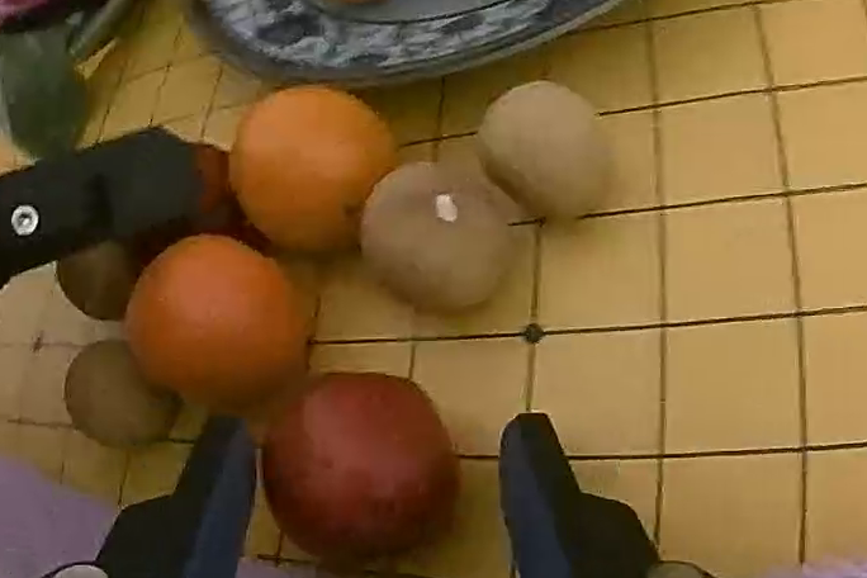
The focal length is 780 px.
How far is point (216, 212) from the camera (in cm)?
16.3
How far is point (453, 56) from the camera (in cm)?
15.2
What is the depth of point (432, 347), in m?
0.148
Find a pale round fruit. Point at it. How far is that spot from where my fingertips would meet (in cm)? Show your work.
Where the fingertips would meet: pixel (385, 448), depth ≈ 12.9 cm
Pale round fruit: pixel (541, 136), depth ≈ 13.1 cm
Forward = object depth - fingertip depth = 13.1 - 12.9 = 0.2 cm
Right of the fingertips ≈ 2.7 cm
Down from the fingertips ≈ -5.3 cm
Distance = sqrt(forward^2 + right^2 + down^2) = sqrt(0.2^2 + 2.7^2 + (-5.3)^2) = 6.0 cm
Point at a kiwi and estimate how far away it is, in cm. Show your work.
Location: (436, 227)
Edges: (370, 198), (504, 274)
Span in the image = sqrt((504 - 370)^2 + (274 - 198)^2) = 154 px
True span ≈ 2.7 cm
Distance = focal length * true span / span in the image = 780 * 2.7 / 154 = 13.7 cm
